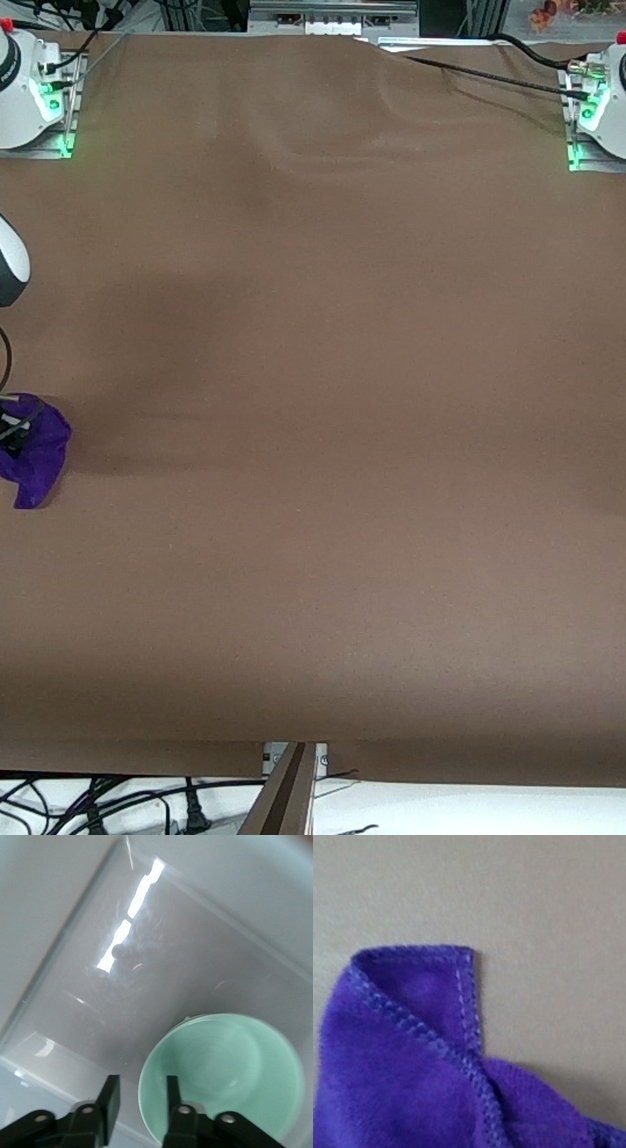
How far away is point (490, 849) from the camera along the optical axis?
18.4 cm

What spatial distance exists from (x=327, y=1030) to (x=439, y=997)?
0.036 m

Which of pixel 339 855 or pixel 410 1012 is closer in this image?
pixel 410 1012

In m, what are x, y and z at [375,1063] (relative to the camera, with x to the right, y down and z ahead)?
(-0.028, 0.022, 0.172)

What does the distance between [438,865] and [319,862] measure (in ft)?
0.137

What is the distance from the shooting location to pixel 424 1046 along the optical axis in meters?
0.172

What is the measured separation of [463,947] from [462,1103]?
51 millimetres

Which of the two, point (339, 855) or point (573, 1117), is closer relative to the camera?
point (573, 1117)

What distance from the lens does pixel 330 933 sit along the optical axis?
194mm

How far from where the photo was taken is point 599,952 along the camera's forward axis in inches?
6.85

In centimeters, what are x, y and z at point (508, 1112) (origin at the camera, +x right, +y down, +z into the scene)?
(1.2, 3.5, 15.8)

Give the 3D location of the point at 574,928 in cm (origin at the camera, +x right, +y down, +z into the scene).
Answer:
(3.5, -2.1, 17.6)

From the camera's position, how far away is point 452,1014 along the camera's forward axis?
17.7 cm

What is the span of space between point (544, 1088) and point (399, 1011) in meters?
0.051

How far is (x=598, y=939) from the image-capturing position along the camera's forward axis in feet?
0.572

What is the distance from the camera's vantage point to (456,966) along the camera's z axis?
7.06 inches

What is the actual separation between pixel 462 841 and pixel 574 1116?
3.85 inches

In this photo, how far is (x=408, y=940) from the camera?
0.188 meters

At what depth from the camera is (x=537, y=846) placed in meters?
0.181

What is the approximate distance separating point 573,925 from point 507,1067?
2.01 inches
